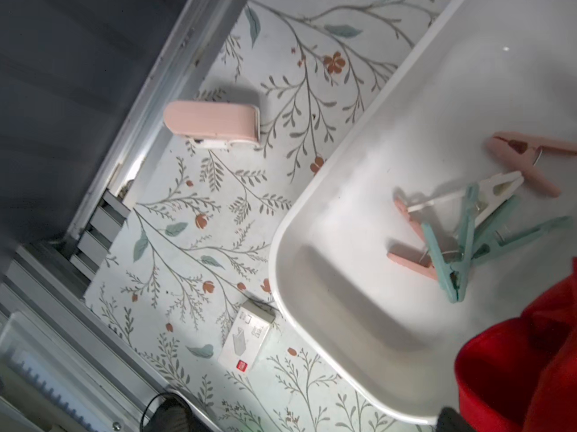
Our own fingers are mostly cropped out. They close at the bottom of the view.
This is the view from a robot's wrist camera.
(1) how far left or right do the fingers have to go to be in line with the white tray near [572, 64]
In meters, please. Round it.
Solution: Right by 0.17 m.
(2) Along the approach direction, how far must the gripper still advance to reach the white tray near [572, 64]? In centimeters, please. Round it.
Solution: 16 cm.
